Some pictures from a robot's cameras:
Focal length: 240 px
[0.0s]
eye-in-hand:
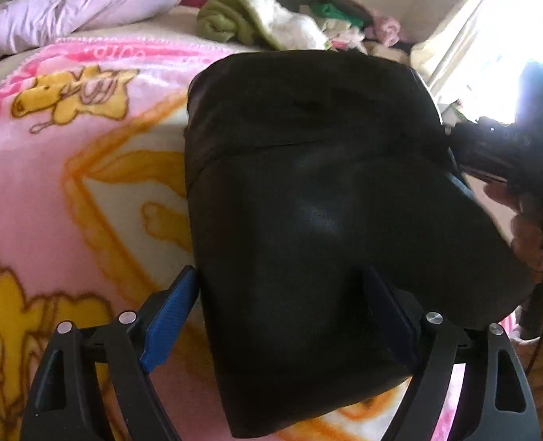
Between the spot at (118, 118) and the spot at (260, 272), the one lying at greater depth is the spot at (118, 118).
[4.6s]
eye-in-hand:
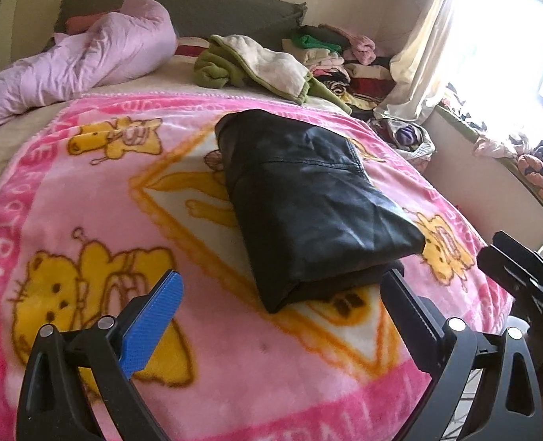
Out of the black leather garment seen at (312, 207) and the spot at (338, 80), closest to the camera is the black leather garment seen at (312, 207).
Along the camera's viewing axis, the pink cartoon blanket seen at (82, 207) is 261 millimeters out.
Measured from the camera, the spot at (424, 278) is 329 millimeters away.
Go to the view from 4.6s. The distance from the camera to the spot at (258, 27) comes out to 1523 millimeters.
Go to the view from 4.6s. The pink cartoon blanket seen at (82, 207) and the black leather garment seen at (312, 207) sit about 304 millimeters from each other.
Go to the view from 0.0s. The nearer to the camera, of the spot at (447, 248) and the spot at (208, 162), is the spot at (447, 248).
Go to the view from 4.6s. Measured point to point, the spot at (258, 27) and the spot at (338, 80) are 816 millimeters apart.
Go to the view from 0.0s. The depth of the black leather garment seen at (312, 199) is 129 millimeters.
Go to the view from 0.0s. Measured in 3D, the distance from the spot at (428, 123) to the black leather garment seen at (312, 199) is 112 millimeters.
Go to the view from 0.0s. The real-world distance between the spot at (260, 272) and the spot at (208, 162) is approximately 79 millimeters.
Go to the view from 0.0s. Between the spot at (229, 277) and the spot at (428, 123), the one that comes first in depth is the spot at (229, 277).
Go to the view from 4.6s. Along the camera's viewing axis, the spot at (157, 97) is 581 millimeters out.
